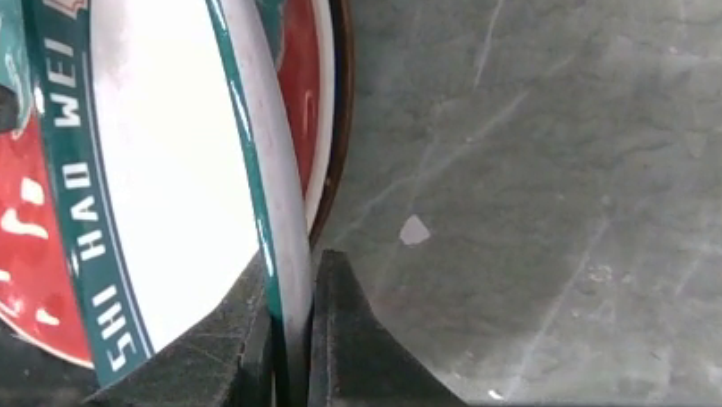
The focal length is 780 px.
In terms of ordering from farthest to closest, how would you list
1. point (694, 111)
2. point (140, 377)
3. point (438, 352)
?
1. point (438, 352)
2. point (694, 111)
3. point (140, 377)

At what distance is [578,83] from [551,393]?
9.1cm

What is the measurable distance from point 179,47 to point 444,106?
77 mm

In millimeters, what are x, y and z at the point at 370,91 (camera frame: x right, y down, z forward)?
(3, -35, 238)

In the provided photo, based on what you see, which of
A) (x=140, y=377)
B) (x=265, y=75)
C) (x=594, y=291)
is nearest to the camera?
(x=140, y=377)

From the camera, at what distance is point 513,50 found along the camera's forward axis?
213 millimetres

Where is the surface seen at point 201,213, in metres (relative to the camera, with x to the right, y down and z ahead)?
(-0.046, 0.003, 0.219)

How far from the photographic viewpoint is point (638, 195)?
0.205m

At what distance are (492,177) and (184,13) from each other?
97 millimetres

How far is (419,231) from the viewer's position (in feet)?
0.791

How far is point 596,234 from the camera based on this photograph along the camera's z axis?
0.213 meters

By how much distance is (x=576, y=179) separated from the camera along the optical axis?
21.2 cm

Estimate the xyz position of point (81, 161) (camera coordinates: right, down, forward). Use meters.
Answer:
(-0.096, -0.014, 0.262)

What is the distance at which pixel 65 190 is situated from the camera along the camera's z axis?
264mm

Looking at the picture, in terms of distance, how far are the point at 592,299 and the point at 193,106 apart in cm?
12.2

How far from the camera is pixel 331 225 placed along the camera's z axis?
0.257 meters

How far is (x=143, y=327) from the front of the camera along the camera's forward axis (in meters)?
0.252

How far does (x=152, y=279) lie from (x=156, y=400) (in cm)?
17.7

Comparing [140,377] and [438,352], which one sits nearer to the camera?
[140,377]

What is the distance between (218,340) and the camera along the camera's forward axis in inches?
3.80

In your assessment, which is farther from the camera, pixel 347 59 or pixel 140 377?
pixel 347 59

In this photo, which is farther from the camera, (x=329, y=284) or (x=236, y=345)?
(x=329, y=284)

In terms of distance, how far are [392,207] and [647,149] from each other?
0.258 ft
